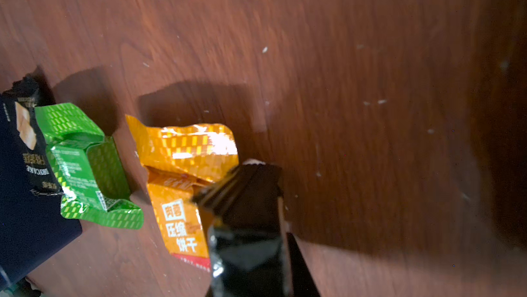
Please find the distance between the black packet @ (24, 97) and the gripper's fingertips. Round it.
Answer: Approximately 18 cm
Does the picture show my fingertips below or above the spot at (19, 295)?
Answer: Above
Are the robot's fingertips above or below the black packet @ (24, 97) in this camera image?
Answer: Below
